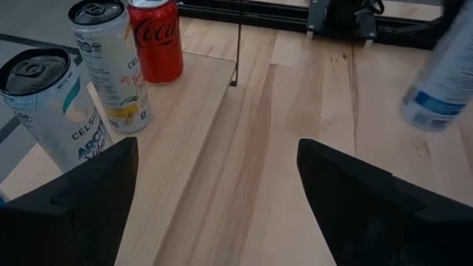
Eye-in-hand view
Query: Suppose a toy car drives from the red can seen at (153, 8) straight to the photo's right side. Does it have to cross the middle of the photo?
Result: Yes
Query: If something struck the silver can seen at (99, 17) on its right as seen in the photo, would the silver can seen at (99, 17) move toward the edge or the middle of the frame?
Result: The edge
